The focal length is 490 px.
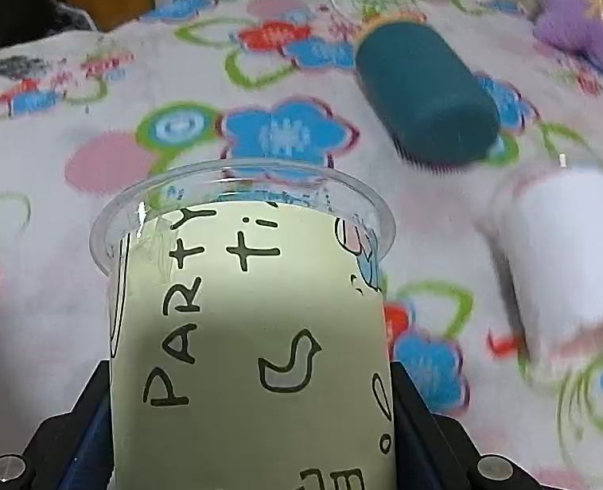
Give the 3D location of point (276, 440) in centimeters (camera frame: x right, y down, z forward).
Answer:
(-0.3, 3.1, 7.3)

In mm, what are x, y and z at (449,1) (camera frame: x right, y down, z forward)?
(180, -283, 506)

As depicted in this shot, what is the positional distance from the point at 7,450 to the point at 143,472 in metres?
0.127

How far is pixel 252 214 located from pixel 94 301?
149 mm

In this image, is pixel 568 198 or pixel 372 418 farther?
pixel 568 198

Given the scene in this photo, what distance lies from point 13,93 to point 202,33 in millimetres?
169

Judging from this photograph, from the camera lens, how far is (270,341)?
80 millimetres

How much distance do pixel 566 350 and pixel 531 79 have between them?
281 mm

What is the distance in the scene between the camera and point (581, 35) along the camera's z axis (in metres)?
0.423

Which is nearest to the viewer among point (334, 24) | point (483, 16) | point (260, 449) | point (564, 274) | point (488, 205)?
point (260, 449)

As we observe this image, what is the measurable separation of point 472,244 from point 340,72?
7.11 inches

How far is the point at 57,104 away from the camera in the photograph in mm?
313

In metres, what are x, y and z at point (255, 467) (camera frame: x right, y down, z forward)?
(-0.007, 0.035, 0.071)

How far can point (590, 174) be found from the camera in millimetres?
190

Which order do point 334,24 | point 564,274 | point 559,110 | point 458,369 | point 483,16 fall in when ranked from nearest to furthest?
point 564,274
point 458,369
point 559,110
point 334,24
point 483,16

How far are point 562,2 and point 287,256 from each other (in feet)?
1.655

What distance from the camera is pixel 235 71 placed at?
34.9cm

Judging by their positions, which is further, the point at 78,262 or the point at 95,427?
the point at 78,262

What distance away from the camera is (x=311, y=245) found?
0.091 metres

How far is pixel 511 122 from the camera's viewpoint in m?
0.335

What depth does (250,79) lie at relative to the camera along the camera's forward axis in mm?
343

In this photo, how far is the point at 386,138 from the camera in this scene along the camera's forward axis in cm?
30.4

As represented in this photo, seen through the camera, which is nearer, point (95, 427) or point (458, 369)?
point (95, 427)
